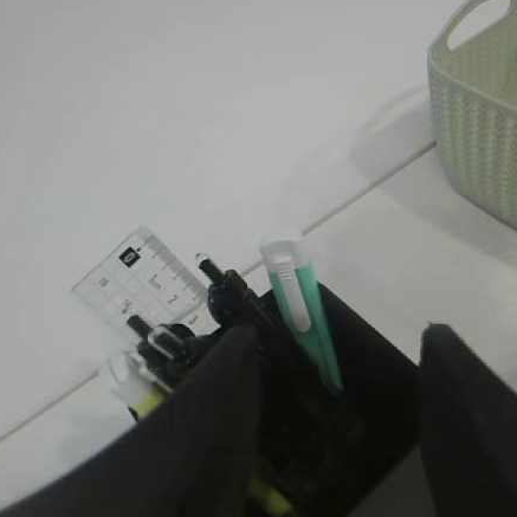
What is the projected distance from the fingertips to the black pen located at <224, 291> along the approach direction?
[A] 7.0 cm
[B] 3.6 cm
[A]
Measure the gap from the fingertips to the green-white knife located at <303, 310>.
[A] 8.1 cm
[B] 14.8 cm
[A]
Would you need to slide right to line up with the black pen located at <224, 291>?
[A] Yes
[B] No
[B]
